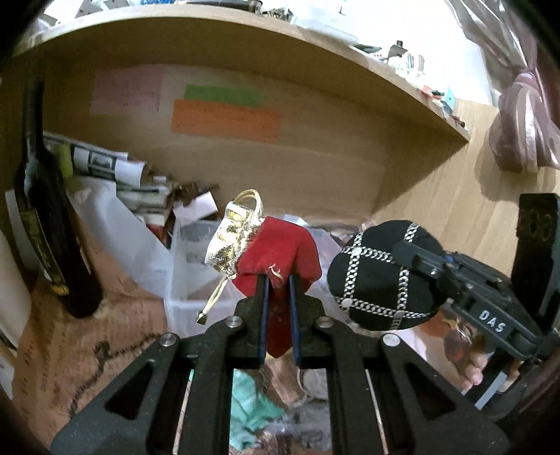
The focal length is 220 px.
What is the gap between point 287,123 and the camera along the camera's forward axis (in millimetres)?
389

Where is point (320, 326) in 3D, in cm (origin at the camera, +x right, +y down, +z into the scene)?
(1.5, 3.8, 7.5)

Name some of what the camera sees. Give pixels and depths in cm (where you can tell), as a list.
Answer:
- green knit cloth (252, 410)
- clear plastic bin (195, 280)
- wooden shelf (280, 52): 18.6 cm
- red drawstring pouch (280, 245): 11.9 cm
- dark bottle (46, 223)

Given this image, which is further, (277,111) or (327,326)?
(277,111)

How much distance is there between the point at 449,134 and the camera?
316 millimetres

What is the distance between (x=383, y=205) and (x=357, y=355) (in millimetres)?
550

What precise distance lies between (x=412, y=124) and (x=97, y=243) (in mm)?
643

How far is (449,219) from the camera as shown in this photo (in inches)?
13.78

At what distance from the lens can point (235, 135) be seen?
0.370 metres

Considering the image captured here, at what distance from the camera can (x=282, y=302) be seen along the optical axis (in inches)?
4.45

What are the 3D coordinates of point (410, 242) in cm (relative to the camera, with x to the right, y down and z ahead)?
(10.3, 1.3, 14.7)

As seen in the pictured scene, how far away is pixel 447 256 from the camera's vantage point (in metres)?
0.137

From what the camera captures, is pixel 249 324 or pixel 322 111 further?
pixel 322 111

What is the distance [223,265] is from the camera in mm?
127

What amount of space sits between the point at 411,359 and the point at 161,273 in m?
0.324

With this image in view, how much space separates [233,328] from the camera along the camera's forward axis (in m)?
0.075

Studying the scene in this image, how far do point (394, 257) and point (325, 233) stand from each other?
9.09 inches

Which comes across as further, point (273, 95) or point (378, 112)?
point (378, 112)
